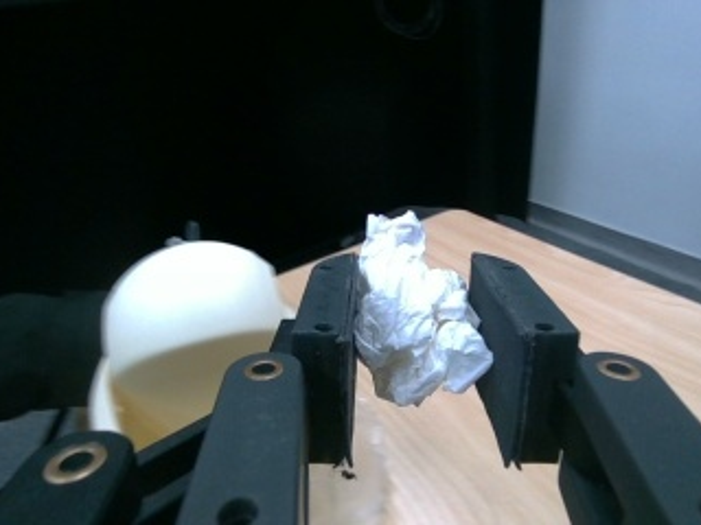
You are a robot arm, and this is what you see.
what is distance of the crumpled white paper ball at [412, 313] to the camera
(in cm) approximately 9.1 centimetres
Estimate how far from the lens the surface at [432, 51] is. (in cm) approximately 133.7 centimetres
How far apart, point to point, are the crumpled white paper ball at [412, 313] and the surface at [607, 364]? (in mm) approximately 34 millimetres
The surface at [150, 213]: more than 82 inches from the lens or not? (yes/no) no
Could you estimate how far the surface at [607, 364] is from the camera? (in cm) approximately 7.0 centimetres
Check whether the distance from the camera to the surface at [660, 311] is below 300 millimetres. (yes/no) no
